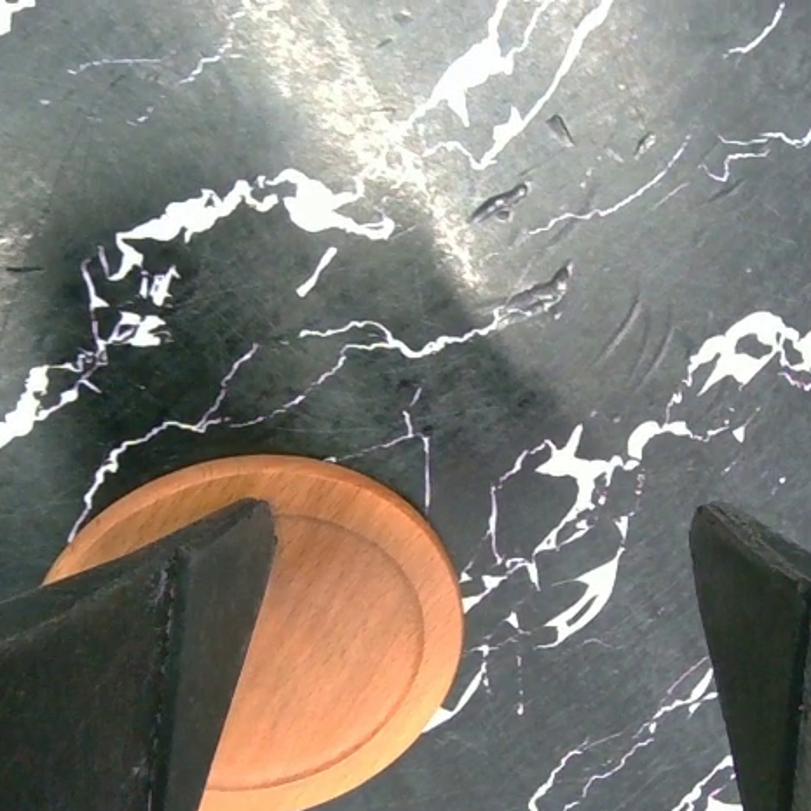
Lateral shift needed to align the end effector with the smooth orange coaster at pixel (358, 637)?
Left: 2.7cm.
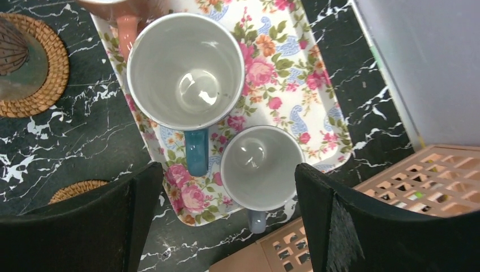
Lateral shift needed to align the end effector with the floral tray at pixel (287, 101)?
Right: 6.4cm.
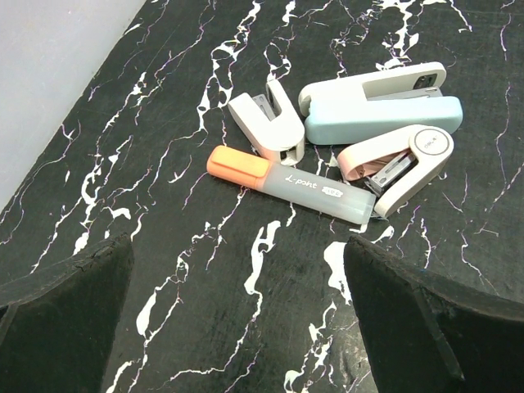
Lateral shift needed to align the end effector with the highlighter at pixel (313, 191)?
Right: 4.9cm.
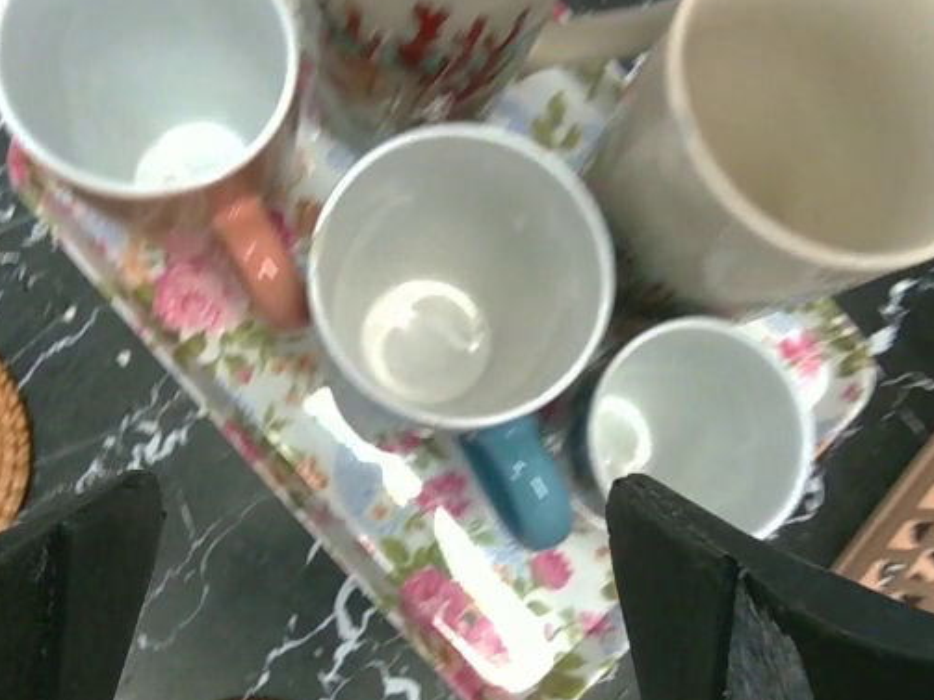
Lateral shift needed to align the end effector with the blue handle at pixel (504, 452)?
Right: 3.2cm.
